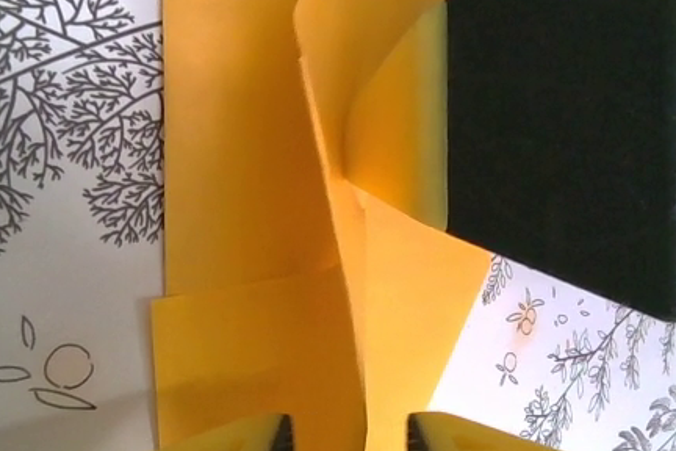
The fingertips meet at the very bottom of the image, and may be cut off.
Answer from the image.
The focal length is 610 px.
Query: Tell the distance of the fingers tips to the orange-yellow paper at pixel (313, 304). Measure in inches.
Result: 1.5
